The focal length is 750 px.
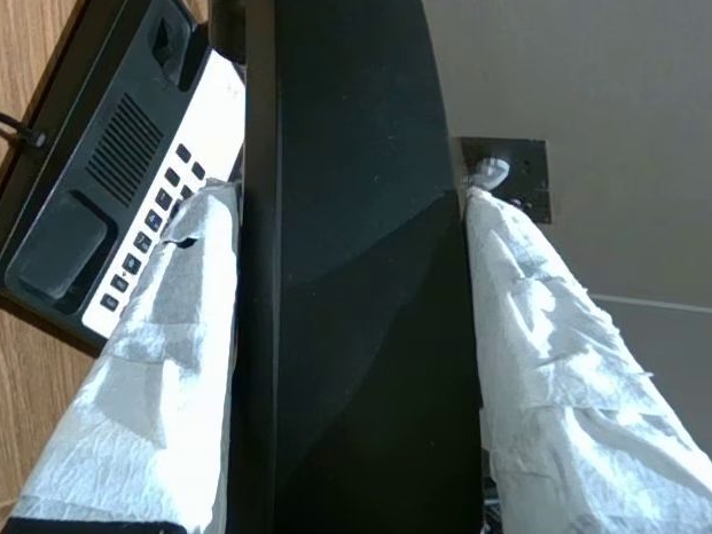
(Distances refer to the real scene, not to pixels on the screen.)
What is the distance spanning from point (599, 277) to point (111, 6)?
0.748m

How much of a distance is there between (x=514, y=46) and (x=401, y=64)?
571 mm

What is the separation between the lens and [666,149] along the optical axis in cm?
73.2

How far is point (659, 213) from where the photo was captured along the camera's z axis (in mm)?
823

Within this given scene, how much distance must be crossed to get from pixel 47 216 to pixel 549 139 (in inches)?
21.08

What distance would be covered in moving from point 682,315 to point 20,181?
32.86 inches

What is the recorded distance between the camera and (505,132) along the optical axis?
768 mm

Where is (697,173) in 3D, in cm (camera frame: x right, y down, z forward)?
(32.8, -9.1, 75.1)

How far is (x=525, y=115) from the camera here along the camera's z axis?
0.740 metres

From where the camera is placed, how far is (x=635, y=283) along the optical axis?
0.966m

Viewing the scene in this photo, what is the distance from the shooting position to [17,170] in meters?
0.374

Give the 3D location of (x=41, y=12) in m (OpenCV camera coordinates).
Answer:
(-0.172, -0.140, 0.389)

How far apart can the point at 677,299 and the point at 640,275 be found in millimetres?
66

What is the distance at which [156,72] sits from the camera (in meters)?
0.414

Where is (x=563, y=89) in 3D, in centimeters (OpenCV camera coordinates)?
(18.8, -16.3, 69.9)

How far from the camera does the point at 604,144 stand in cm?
74.9

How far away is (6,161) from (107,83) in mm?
68

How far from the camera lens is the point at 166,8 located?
0.413m
